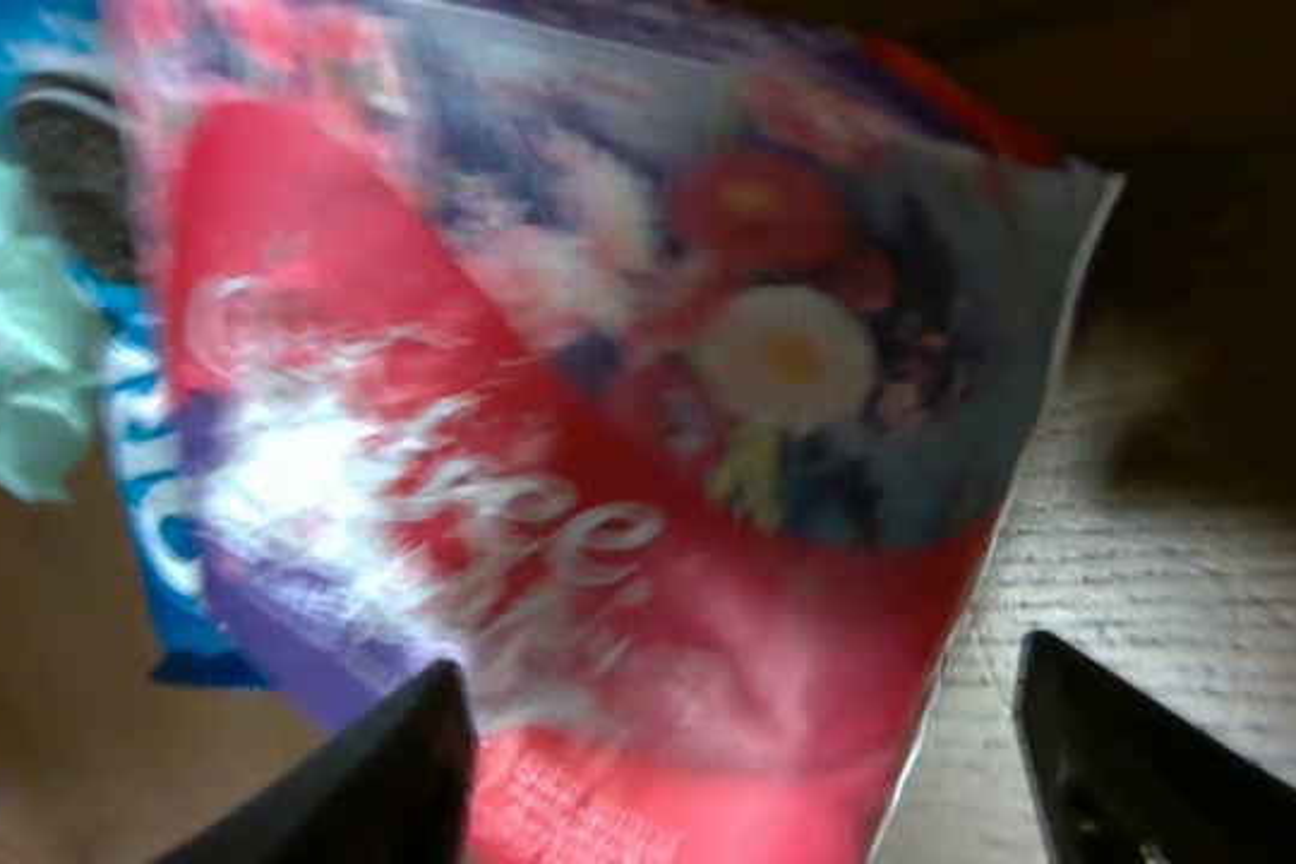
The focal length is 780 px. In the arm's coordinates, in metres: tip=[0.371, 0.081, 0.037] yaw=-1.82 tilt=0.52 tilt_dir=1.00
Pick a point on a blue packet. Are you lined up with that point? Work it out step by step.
Blue packet: pixel (39, 63)
Going straight down, the gripper lands at: (721, 714)
Error right in the image ≈ -0.164 m
Error up in the image ≈ 0.087 m
Image right, in the arm's axes = (cos(yaw), sin(yaw)) = (cos(-1.82), sin(-1.82)) = (-0.247, -0.969)
Image up, in the arm's axes = (-sin(yaw), cos(yaw)) = (0.969, -0.247)
Move = error right · image right + error up · image up = -0.164 · (-0.247, -0.969) + 0.087 · (0.969, -0.247) = (0.125, 0.137) m
New position = tip + move = (0.371, 0.081) + (0.125, 0.137) = (0.496, 0.218) m
Length of the move = √(0.125² + 0.137²) = 0.185 m
Lined up (within 0.02 m)? 0.185 ≥ 0.02, so no
